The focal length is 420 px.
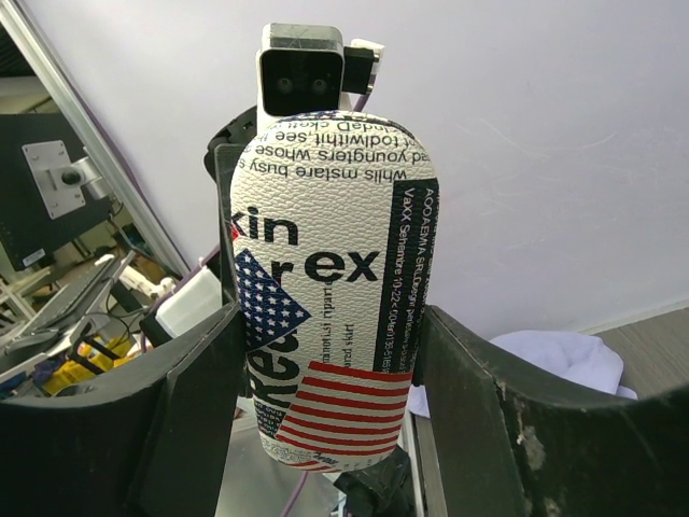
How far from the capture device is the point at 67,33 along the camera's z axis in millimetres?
596

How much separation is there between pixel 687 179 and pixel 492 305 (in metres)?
0.354

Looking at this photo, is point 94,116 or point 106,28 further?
point 94,116

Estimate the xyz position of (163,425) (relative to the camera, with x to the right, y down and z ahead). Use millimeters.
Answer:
(-33, 30, 78)

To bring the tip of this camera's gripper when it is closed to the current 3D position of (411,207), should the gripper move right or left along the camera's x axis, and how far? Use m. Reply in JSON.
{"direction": "right", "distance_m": 0.022}

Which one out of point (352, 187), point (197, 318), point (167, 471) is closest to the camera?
point (167, 471)

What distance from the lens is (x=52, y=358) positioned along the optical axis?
23.89 inches

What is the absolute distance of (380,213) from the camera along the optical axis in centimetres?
11.3

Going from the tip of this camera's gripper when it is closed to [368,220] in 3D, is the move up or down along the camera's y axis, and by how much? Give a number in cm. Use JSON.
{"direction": "up", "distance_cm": 2.9}

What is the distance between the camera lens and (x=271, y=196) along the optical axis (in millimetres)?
113

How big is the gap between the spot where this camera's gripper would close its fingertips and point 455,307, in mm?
664

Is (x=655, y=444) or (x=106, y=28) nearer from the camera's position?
(x=655, y=444)

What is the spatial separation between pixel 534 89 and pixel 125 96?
1.978 feet

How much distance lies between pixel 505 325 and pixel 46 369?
3.316 metres

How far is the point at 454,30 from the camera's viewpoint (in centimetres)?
57.9

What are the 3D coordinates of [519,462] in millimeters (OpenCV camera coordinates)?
(29, 32, 68)

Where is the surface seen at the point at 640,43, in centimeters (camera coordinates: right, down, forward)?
(41.1, -30.0, 57.1)

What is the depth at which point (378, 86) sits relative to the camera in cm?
61.7

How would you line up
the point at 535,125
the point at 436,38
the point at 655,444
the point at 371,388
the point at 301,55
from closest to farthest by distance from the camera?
the point at 655,444, the point at 371,388, the point at 301,55, the point at 436,38, the point at 535,125

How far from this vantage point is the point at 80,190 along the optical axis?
2.301ft

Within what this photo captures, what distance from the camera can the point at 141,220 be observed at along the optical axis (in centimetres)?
69.4

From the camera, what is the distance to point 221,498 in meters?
0.737

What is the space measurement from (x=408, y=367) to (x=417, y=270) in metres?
0.036

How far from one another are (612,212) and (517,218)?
0.150 m

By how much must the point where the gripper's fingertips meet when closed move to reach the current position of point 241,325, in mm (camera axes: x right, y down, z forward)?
(-30, 3, -11)

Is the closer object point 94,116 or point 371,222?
point 371,222

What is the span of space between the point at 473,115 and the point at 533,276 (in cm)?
30.1
